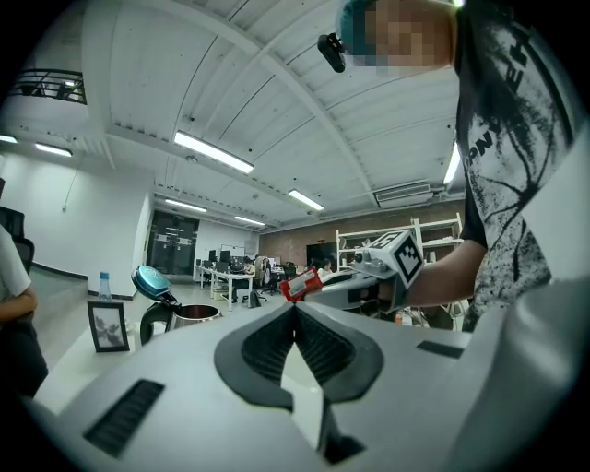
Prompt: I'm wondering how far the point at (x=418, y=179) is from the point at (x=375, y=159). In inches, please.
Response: 54.6 in

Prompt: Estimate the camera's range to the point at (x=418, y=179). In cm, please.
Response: About 245.9 cm.

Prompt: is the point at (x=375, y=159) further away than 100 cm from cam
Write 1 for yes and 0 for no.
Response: 1

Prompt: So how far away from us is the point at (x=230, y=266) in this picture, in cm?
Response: It's about 295.6 cm away.

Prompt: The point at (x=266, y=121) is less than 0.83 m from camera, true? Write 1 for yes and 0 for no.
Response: 0

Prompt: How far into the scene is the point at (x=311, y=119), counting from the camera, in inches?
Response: About 61.3 in.

